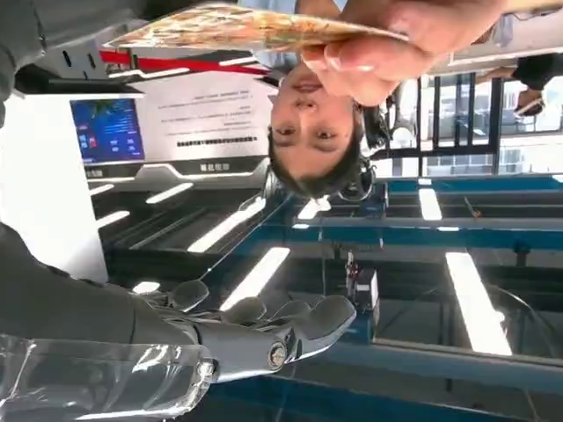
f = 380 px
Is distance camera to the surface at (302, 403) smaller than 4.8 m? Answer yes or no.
yes
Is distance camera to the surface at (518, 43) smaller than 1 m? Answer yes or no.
no
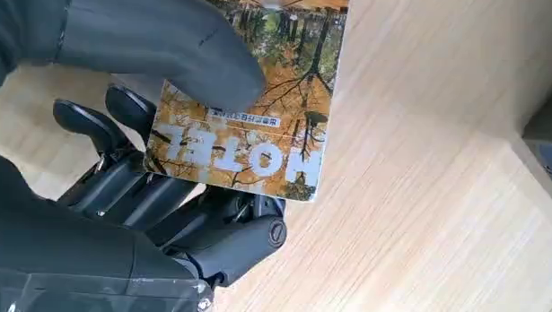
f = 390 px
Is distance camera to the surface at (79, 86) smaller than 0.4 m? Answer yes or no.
yes
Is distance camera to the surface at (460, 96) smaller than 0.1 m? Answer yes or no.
no
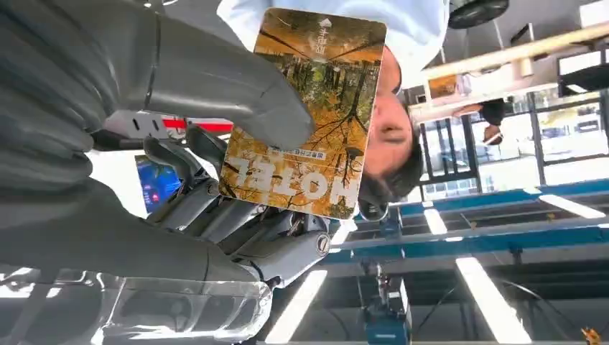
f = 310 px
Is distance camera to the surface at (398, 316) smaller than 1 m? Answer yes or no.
no
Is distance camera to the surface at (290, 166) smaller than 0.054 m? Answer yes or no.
no
